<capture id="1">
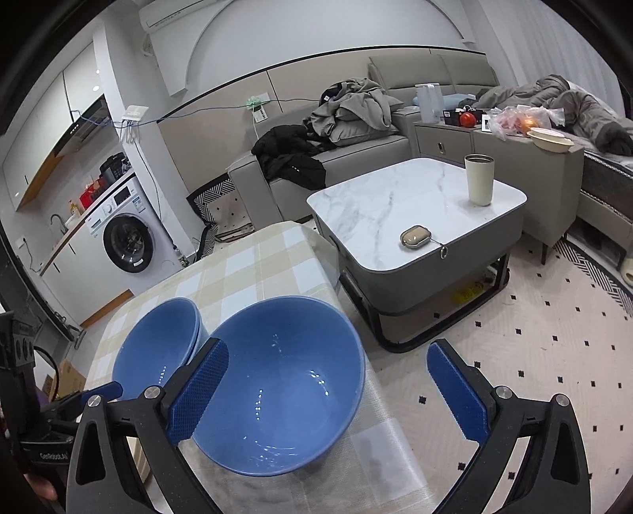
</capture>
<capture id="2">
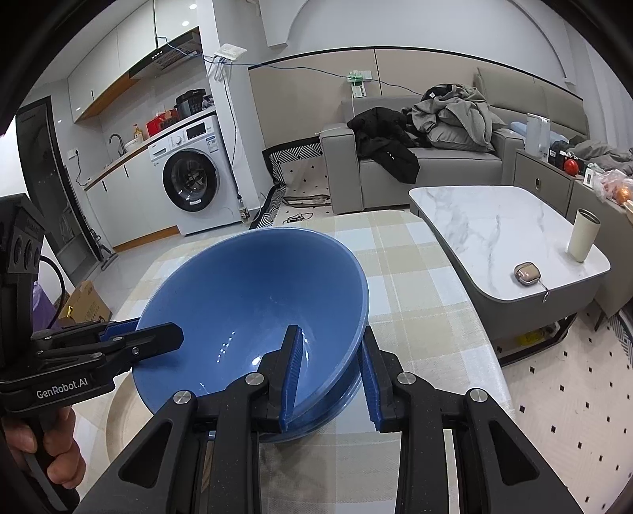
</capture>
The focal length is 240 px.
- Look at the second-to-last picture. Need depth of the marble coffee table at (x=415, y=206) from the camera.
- The z-distance from the camera to the marble coffee table at (x=415, y=206) is 696 mm.
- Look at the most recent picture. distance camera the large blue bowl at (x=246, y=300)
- Looking through the camera, the large blue bowl at (x=246, y=300) is about 224 mm away.
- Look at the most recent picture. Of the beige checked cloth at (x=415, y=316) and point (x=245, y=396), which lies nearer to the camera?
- Weighing the beige checked cloth at (x=415, y=316) against point (x=245, y=396) for camera distance, the nearer is point (x=245, y=396).
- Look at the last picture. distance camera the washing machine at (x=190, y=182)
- The camera's distance to the washing machine at (x=190, y=182) comes out to 1676 mm.
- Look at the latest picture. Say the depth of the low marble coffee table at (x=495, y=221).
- The low marble coffee table at (x=495, y=221) sits 634 mm from the camera.
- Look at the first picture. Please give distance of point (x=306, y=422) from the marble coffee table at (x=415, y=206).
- In the real scene, point (x=306, y=422) and the marble coffee table at (x=415, y=206) are separated by 666 mm, point to point.
